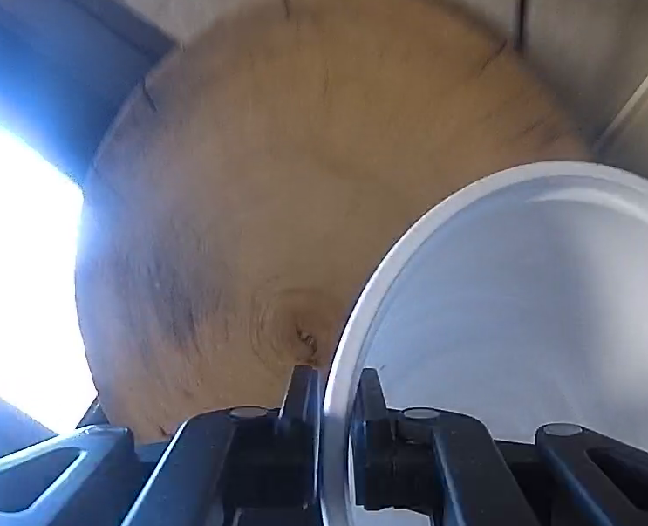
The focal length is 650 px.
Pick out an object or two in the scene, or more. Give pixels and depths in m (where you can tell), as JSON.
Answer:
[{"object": "round wooden board", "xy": [287, 197], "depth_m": 0.357}, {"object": "white round paper cup", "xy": [576, 344]}]

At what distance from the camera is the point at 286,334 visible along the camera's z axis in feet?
1.270

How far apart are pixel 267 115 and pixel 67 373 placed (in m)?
0.486

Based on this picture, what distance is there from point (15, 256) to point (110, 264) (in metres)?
0.274

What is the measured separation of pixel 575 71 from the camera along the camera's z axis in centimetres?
41.4

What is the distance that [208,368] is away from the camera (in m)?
0.418

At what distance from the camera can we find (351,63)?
0.318 m

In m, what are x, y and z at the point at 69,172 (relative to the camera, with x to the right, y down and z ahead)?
(-0.229, -0.079, 0.550)

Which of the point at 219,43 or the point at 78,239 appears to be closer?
the point at 219,43

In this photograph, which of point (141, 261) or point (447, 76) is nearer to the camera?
point (447, 76)

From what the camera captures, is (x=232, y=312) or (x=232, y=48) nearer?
(x=232, y=48)

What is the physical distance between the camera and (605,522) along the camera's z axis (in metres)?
0.065

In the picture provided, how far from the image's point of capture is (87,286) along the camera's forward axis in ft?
1.449

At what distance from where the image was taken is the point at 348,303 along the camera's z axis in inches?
14.30

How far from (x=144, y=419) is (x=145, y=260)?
4.80 inches

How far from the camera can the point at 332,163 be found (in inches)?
13.38

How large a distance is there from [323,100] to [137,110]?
124 mm

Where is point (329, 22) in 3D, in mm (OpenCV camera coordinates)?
(2, -122, 315)
